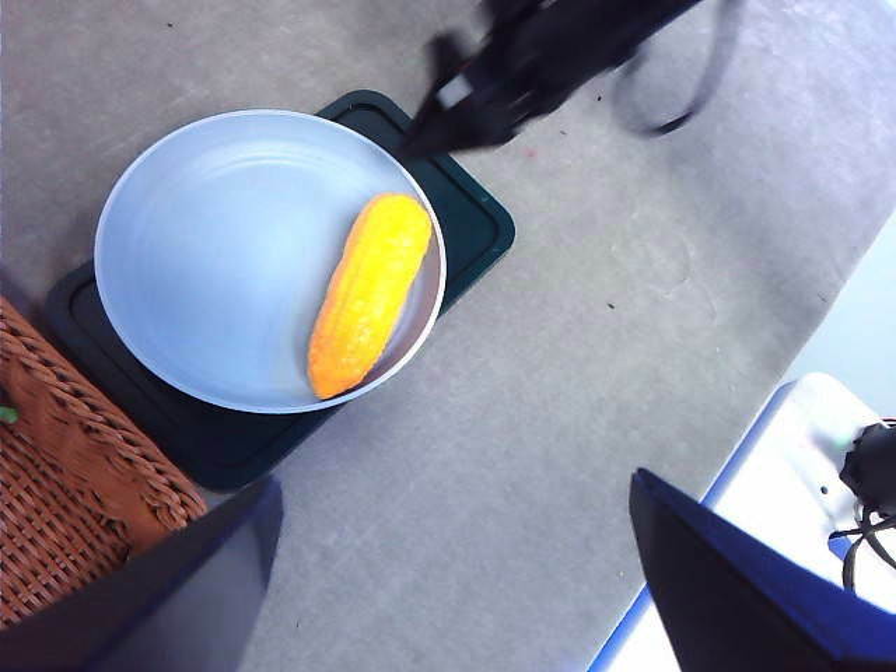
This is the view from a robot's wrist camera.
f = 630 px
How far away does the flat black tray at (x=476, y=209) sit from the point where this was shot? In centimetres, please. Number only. 45.9
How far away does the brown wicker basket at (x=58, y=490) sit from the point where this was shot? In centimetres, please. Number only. 33.1
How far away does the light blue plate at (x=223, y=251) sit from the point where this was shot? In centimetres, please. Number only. 40.0
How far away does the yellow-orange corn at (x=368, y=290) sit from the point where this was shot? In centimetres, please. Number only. 36.1
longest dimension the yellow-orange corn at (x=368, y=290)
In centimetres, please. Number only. 13.3
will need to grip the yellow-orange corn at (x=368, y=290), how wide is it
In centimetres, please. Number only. 4.6
